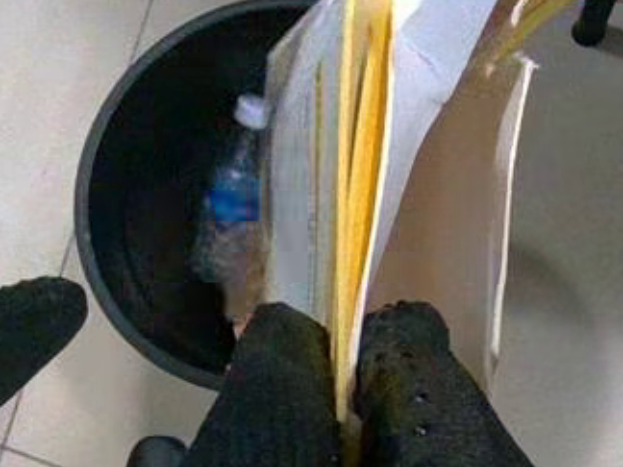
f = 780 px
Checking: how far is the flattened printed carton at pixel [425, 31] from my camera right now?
Around 9.7 centimetres
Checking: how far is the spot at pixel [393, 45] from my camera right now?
Around 9.6 centimetres
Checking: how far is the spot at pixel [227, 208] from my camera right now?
Around 61.9 centimetres
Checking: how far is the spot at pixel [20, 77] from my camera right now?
Around 83.3 centimetres
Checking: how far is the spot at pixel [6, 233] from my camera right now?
Around 78.9 centimetres
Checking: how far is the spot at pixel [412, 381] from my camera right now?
Around 7.4 centimetres
